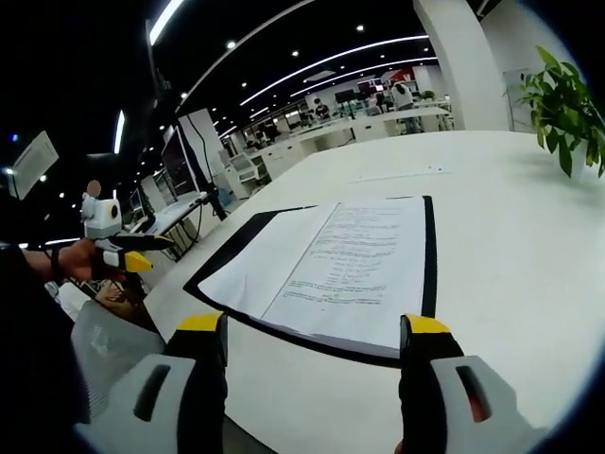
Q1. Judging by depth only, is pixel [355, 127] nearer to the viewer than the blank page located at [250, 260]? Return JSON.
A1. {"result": false}

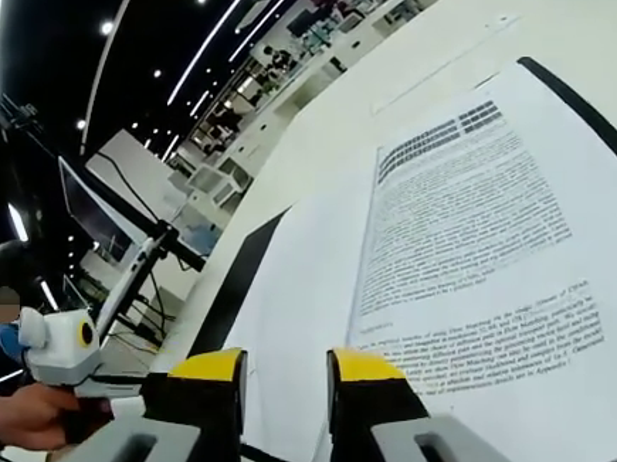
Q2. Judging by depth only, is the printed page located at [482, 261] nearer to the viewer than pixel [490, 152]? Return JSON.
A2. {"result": true}

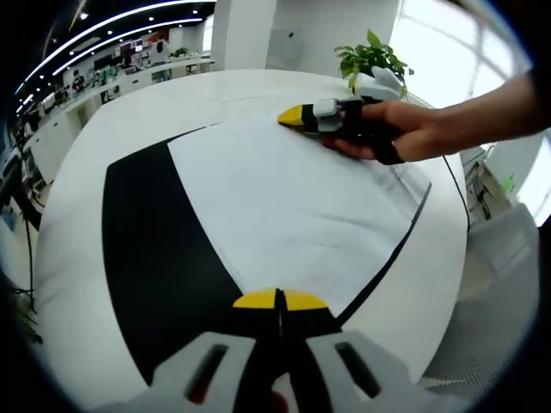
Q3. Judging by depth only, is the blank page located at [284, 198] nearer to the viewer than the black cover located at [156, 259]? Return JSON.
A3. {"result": false}

